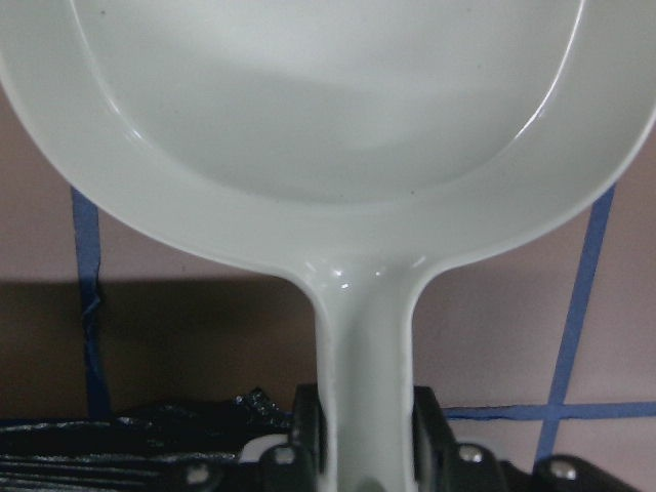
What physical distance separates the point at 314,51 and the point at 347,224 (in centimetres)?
7.2

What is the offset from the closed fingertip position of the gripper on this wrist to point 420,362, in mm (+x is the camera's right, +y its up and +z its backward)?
(35, -2, -86)

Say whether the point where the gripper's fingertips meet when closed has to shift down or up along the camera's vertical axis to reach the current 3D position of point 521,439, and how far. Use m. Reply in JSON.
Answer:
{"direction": "down", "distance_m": 0.051}

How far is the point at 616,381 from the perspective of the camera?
0.266 m

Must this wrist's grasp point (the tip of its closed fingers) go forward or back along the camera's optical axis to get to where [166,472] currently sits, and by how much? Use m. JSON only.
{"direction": "back", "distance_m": 0.052}

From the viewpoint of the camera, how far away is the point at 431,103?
20.5 centimetres

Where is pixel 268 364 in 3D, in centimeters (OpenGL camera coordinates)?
(-3.1, -5.8, -23.6)

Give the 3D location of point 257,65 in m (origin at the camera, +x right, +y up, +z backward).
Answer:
(-0.029, 0.073, -0.193)

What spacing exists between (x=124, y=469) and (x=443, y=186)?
0.637 ft

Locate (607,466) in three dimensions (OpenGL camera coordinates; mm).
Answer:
(164, -131, -281)

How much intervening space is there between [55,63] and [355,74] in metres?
0.113

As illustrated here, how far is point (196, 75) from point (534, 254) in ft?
0.585

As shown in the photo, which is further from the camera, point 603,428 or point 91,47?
point 603,428

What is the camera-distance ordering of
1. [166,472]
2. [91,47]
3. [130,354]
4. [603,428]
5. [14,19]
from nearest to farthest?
[166,472] < [14,19] < [91,47] < [130,354] < [603,428]

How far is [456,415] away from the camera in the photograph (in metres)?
0.257

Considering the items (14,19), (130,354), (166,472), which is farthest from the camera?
(130,354)

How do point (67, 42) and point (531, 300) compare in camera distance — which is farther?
point (531, 300)

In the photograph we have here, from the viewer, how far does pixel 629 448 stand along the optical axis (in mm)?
279

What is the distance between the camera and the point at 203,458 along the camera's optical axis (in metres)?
0.226

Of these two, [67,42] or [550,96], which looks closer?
[67,42]

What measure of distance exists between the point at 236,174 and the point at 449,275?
113 mm

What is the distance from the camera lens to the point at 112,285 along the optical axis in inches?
8.47

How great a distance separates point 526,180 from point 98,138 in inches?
6.34

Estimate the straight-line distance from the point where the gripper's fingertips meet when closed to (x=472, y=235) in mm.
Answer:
74

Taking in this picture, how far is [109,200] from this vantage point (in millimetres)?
157

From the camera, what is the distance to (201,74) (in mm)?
192

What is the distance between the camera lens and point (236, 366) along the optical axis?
9.20 inches
